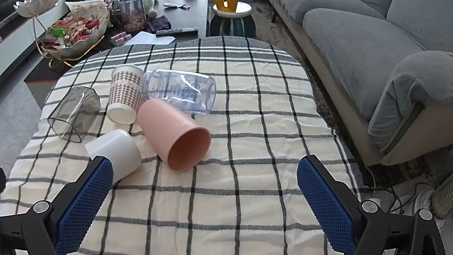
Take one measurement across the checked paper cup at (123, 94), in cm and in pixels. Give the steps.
True span: about 5.9 cm
Endpoints: (109, 92), (142, 97)
Apparent span = sqrt((142 - 109)^2 + (97 - 92)^2) = 33 px
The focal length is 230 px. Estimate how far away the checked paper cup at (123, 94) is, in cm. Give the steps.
Depth = focal length * true span / apparent span = 230 * 5.9 / 33 = 41.1 cm
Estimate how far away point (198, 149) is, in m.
0.329
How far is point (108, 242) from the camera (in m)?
0.232
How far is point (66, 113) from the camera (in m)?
0.340
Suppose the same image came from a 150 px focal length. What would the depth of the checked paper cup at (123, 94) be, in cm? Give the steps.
Depth = focal length * true span / apparent span = 150 * 5.9 / 33 = 26.8 cm
